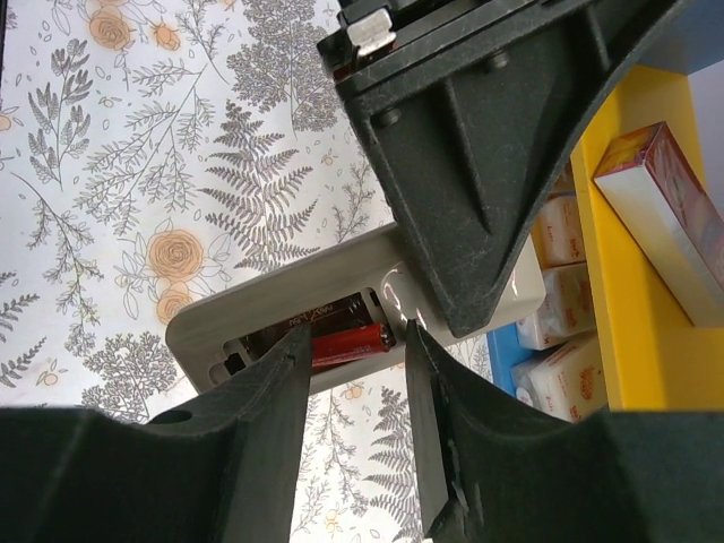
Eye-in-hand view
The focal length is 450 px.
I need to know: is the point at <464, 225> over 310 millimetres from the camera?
no
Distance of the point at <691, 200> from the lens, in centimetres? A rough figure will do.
about 36 centimetres
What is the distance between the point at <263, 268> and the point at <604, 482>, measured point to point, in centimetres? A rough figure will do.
about 35 centimetres
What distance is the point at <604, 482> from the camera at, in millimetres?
about 34 millimetres
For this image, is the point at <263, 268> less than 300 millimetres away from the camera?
no
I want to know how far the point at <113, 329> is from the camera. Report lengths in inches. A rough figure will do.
about 12 inches
